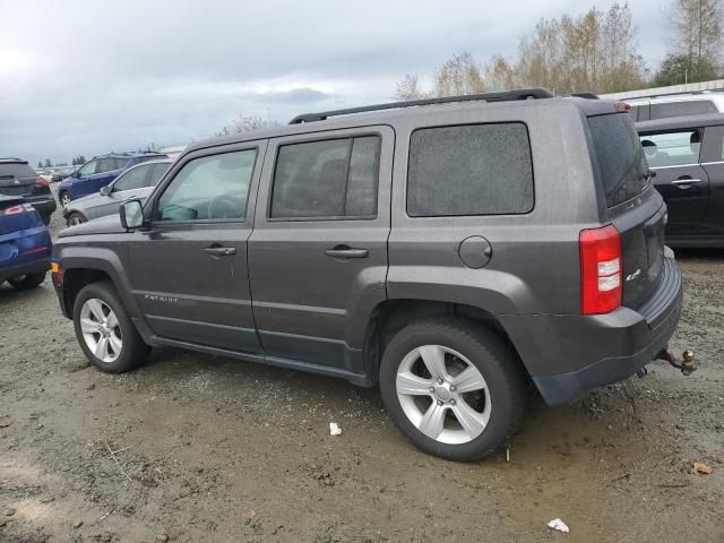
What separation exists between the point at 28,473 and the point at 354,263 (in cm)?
226

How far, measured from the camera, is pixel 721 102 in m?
8.78

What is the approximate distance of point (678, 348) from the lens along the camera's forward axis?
4.32 metres

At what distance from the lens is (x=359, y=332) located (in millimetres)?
3229

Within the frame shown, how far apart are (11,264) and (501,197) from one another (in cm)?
661

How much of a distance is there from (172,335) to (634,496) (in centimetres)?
314

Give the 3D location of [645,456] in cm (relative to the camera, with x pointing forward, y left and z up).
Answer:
(304, -149, -98)

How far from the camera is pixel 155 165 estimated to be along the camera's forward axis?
1198 centimetres

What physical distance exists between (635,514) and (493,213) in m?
1.52

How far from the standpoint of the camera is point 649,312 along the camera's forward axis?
2.81m

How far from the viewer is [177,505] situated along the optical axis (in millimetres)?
2930

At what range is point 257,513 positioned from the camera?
2.82 meters

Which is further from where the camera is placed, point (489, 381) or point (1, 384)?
point (1, 384)

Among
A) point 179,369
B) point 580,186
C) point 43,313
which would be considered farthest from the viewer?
point 43,313

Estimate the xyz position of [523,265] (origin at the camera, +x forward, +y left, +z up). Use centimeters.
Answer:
(266, -74, 3)

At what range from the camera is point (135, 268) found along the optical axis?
4.27 metres

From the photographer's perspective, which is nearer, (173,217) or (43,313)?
(173,217)

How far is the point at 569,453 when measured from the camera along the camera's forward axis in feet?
10.3

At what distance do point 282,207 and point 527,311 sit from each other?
1611 millimetres

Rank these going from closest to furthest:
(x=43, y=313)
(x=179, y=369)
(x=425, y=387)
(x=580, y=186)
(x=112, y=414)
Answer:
(x=580, y=186), (x=425, y=387), (x=112, y=414), (x=179, y=369), (x=43, y=313)

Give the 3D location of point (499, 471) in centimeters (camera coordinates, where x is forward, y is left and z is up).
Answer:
(304, -72, -105)

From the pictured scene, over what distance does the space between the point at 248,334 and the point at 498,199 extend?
1.87 m

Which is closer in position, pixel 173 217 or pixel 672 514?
pixel 672 514
